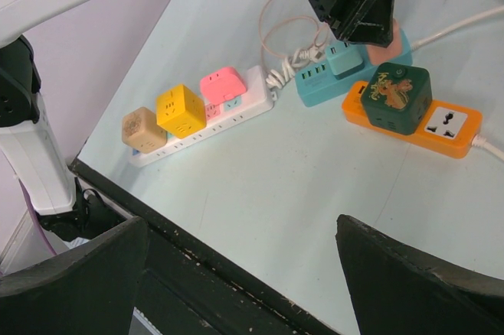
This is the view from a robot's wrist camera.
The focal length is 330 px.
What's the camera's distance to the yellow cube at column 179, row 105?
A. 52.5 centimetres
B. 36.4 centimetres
A
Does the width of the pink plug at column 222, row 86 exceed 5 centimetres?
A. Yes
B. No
A
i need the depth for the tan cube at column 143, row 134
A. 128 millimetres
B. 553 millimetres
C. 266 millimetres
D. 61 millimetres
B
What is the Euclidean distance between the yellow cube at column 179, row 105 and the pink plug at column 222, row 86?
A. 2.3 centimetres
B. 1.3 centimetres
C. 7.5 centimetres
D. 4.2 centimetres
C
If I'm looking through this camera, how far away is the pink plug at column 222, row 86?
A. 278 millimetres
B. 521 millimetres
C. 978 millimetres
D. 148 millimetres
B
